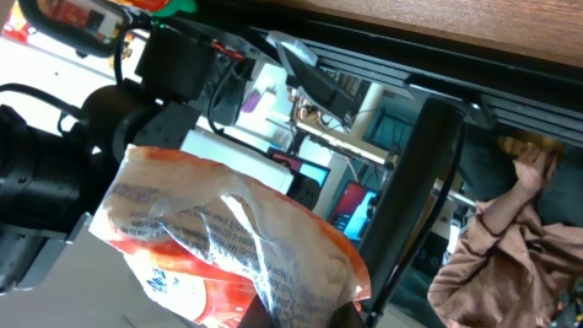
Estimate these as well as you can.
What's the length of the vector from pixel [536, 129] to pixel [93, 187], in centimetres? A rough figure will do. 33 cm.
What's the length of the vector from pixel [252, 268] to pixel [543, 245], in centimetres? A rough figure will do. 137 cm.
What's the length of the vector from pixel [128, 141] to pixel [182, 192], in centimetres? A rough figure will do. 27 cm.
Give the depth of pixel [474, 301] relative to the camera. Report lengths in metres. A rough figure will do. 1.27 m.
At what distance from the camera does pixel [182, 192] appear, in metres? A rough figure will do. 0.09 m.
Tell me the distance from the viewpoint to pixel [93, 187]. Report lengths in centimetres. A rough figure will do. 34 cm.
